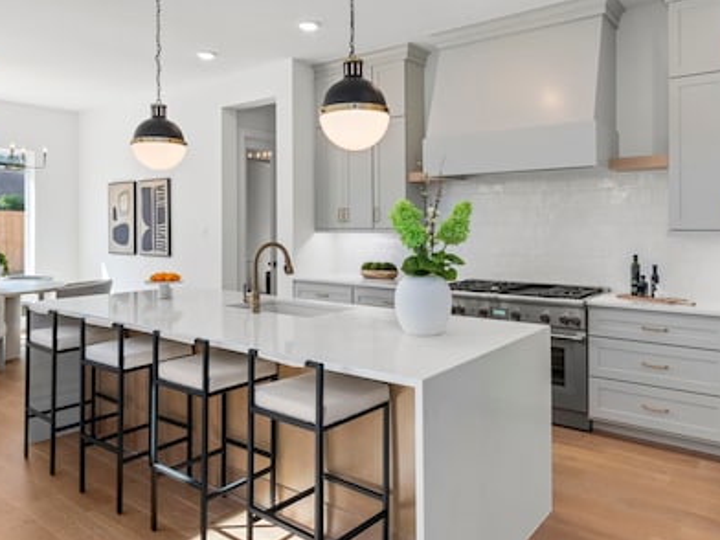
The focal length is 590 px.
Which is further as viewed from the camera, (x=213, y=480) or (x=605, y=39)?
(x=605, y=39)

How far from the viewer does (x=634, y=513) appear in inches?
108

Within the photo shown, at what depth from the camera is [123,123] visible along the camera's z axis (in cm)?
696

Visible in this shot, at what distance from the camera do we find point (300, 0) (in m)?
3.76

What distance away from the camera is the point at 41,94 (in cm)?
657

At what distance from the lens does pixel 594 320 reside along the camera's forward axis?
3619mm

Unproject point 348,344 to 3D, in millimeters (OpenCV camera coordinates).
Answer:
(-40, 272, 2210)

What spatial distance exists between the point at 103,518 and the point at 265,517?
1026 mm

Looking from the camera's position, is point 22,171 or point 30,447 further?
point 22,171

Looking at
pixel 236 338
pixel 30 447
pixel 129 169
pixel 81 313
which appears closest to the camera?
pixel 236 338

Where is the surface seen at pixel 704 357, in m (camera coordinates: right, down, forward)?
(1.94, 0.49, 3.25)

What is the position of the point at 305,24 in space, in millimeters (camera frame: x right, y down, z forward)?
(-392, -1797, 4190)

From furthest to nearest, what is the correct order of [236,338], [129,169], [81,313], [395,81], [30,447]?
[129,169] > [395,81] > [30,447] > [81,313] > [236,338]

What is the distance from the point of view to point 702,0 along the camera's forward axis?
328 centimetres

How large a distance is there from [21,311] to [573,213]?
221 inches

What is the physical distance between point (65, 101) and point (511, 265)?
5.62 m

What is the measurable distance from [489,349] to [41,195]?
6965mm

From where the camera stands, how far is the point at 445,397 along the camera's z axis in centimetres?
185

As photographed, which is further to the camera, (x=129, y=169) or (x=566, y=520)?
(x=129, y=169)

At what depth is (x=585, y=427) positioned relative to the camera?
12.2 ft

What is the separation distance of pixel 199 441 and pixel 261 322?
884 mm

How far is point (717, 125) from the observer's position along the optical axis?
130 inches

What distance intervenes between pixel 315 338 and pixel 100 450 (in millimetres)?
1987
